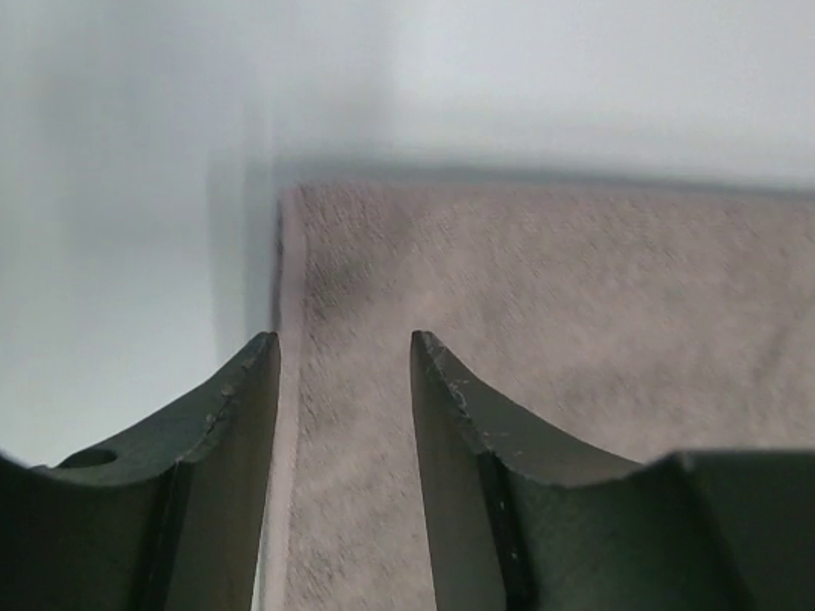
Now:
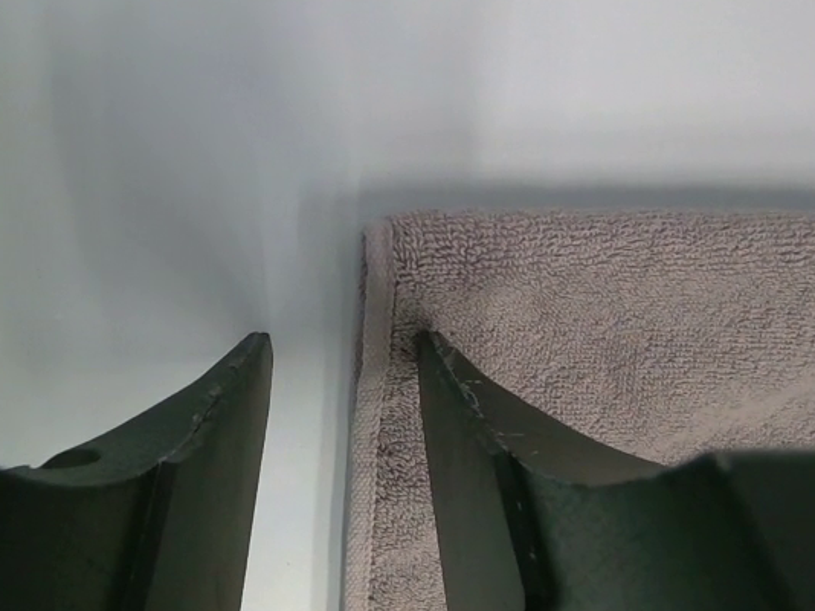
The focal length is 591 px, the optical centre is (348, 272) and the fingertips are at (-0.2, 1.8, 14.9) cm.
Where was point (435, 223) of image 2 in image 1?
[340, 191]
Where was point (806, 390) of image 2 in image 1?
[632, 331]
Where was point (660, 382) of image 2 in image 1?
[520, 325]
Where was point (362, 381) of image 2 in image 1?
[282, 334]
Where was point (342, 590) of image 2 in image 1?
[266, 522]
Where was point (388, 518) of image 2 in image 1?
[306, 453]
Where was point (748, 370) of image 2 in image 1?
[587, 315]
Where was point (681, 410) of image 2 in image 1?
[536, 347]
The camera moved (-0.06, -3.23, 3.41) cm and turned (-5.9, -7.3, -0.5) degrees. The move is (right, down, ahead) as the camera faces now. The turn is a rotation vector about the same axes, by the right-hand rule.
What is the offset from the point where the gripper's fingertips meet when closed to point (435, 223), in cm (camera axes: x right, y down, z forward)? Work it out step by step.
In image 1: (340, 191)
Lens distortion: small
Without the rotation = (340, 191) rotated by (5.9, 7.3, 0.5) degrees = (417, 127)
Disparity in y = 127 - 223 = -96 px
Pixels from centre = 127 - 272 = -145 px
Depth = (focal length · move down - pixels from centre · move ahead) / disparity = (591 · (-3.23) - (-145) · 3.41) / (-96) = (-1908.93 - (-494.45)) / (-96) = -1414.48 / (-96) = 14.7 cm
Right of the camera = (x - centre x) · depth / focal length = (435 - 348) · 14.7 / 591 = 2.2 cm
Down from the camera = (y - centre y) · depth / focal length = (223 - 272) · 14.7 / 591 = -1.2 cm
From the fingertips = (right, down, depth) - fingertips = (2.2, -1.2, 14.7) - (-0.2, 1.8, 14.9) = (2.4, -3.0, -0.2) cm
Between the fingers? no
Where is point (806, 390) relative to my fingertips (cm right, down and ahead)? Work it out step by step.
In image 1: (632, 331)
Lens distortion: small
Without the rotation = (632, 331) rotated by (5.9, 7.3, 0.5) degrees = (729, 275)
Disparity in y = 275 - 390 = -115 px
Pixels from centre = 275 - 272 = 3 px
Depth = (focal length · move down - pixels from centre · move ahead) / disparity = (591 · (-3.23) - 3 · 3.41) / (-115) = (-1908.93 - 10.23) / (-115) = -1919.16 / (-115) = 16.7 cm
Right of the camera ≈ 13.2 cm
Down from the camera ≈ 3.4 cm
From the fingertips = (right, down, depth) - fingertips = (13.2, 3.4, 16.7) - (-0.2, 1.8, 14.9) = (13.4, 1.6, 1.8) cm
Between the fingers? no
